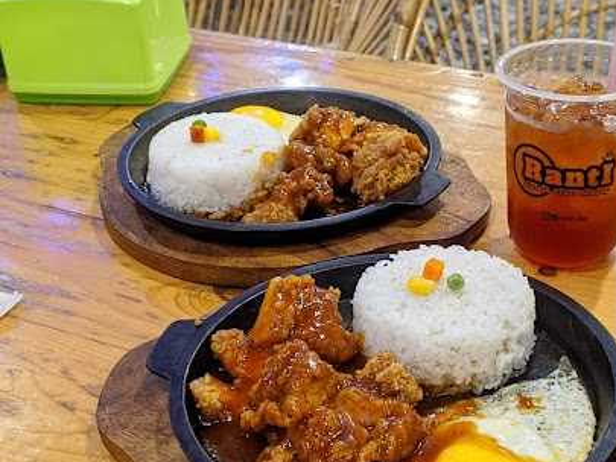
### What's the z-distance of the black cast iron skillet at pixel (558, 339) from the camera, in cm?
70.8 centimetres

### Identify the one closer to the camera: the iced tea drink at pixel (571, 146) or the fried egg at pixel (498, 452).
the fried egg

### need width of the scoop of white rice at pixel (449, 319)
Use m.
0.087 metres

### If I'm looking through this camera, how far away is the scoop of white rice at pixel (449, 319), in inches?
26.8 inches

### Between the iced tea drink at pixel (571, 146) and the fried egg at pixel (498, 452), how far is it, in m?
0.190 metres

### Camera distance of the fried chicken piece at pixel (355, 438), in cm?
62.6 centimetres

